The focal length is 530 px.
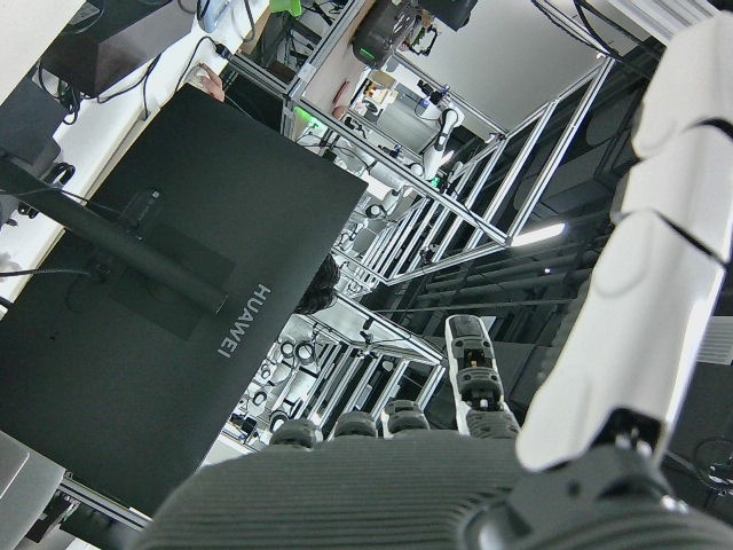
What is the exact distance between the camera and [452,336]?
0.292 meters

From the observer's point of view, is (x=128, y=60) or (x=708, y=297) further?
(x=128, y=60)

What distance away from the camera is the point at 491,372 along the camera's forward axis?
0.757 ft

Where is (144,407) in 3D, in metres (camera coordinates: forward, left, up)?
(0.672, 0.282, -0.163)

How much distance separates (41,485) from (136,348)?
3.646ft

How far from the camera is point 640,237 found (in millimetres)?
101

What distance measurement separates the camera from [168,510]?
0.101m

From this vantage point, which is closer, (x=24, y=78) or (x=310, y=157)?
(x=24, y=78)

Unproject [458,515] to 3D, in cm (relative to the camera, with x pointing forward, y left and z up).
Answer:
(9.7, -1.7, -4.3)

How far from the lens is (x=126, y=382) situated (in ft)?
2.221

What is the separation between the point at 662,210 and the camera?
0.103m

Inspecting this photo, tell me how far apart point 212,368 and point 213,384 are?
0.81 inches

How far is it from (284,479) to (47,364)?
694 millimetres

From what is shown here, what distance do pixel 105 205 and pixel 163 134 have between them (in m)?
0.135

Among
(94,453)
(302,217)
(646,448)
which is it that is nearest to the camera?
(646,448)

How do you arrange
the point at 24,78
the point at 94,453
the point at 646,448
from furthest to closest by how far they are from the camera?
the point at 94,453 > the point at 24,78 > the point at 646,448

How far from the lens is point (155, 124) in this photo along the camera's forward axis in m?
0.775

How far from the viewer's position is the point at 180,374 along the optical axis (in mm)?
685

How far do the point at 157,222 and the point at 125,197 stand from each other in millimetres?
57

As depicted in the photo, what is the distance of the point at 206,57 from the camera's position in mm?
1125

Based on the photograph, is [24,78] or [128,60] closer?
[24,78]

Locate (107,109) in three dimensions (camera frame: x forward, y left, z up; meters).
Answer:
(0.861, 0.423, 0.275)

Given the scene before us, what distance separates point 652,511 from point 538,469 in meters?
0.022
